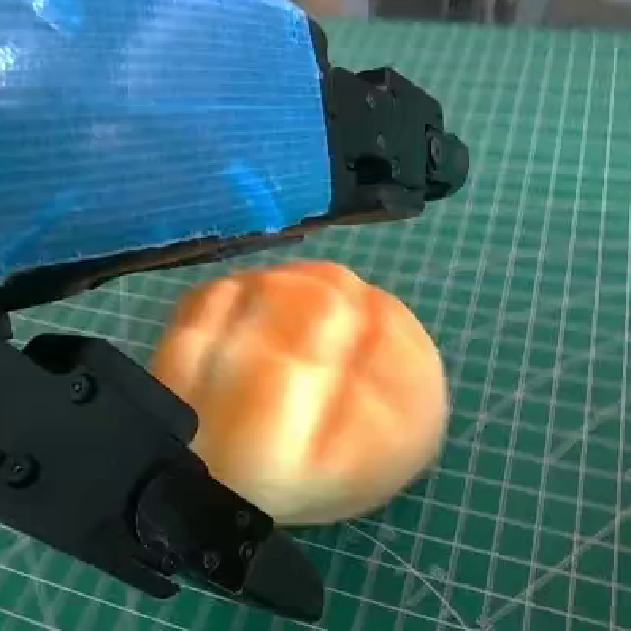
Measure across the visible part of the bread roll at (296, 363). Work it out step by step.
Physical size ≈ 6.9 cm
Edge pixels: (248, 270), (373, 510)
Size in the image = sqrt((373 - 248)^2 + (510 - 270)^2) = 271 px
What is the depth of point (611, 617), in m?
0.146
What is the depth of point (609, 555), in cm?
15.5
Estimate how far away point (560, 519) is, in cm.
16.1
